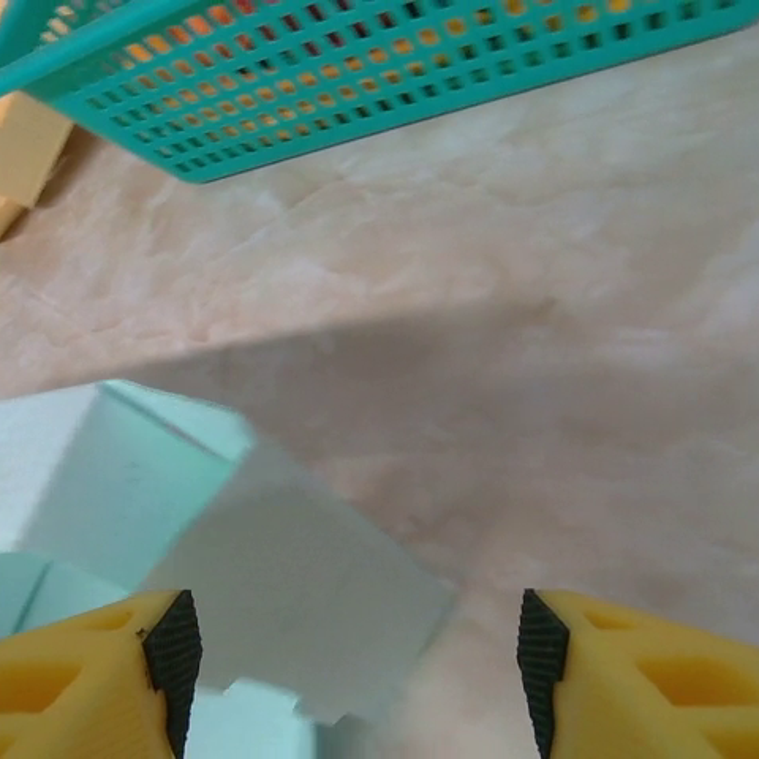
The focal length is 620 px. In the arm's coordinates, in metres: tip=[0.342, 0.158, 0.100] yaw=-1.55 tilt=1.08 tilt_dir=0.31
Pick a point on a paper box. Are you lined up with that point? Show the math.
Paper box: pixel (10, 517)
Spot straight below the gripper: (522, 680)
Gap right in the picture ≈ -0.065 m
Gap up in the picture ≈ 0.021 m
Picture right, in the arm's axes = (cos(yaw), sin(yaw)) = (cos(-1.55), sin(-1.55)) = (0.021, -1.000)
Picture up, in the arm's axes = (-sin(yaw), cos(yaw)) = (1.000, 0.021)
Move = gap right · picture right + gap up · picture up = -0.065 · (0.021, -1.000) + 0.021 · (1.000, 0.021) = (0.020, 0.065) m
Goal = tip + move = (0.342, 0.158) + (0.020, 0.065) = (0.362, 0.223) m
Length of the move = √(0.020² + 0.065²) = 0.068 m
Lined up (within 0.02 m)? 0.068 ≥ 0.02, so no
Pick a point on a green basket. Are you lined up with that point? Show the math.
Green basket: pixel (214, 87)
Spot straight below the gripper: (522, 680)
Gap right in the picture ≈ -0.079 m
Gap up in the picture ≈ 0.225 m
Picture right, in the arm's axes = (cos(yaw), sin(yaw)) = (cos(-1.55), sin(-1.55)) = (0.021, -1.000)
Picture up, in the arm's axes = (-sin(yaw), cos(yaw)) = (1.000, 0.021)
Move = gap right · picture right + gap up · picture up = -0.079 · (0.021, -1.000) + 0.225 · (1.000, 0.021) = (0.223, 0.084) m
Goal = tip + move = (0.342, 0.158) + (0.223, 0.084) = (0.565, 0.242) m
Length of the move = √(0.223² + 0.084²) = 0.238 m
Lined up (within 0.02 m)? 0.238 ≥ 0.02, so no
